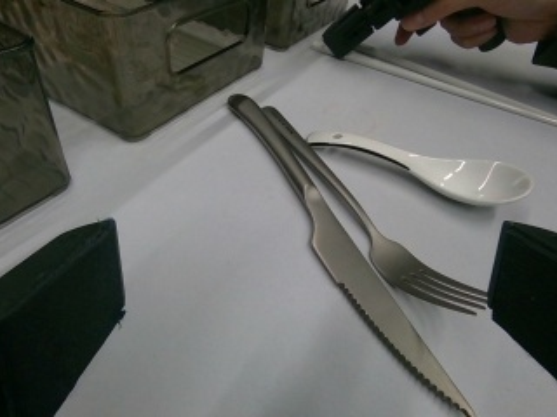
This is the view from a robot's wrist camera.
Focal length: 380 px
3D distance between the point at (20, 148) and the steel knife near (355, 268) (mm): 166
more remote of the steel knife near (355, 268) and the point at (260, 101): point at (260, 101)
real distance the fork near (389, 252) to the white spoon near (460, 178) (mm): 81
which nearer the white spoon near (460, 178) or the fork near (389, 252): fork
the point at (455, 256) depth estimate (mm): 203
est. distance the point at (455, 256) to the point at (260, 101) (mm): 173
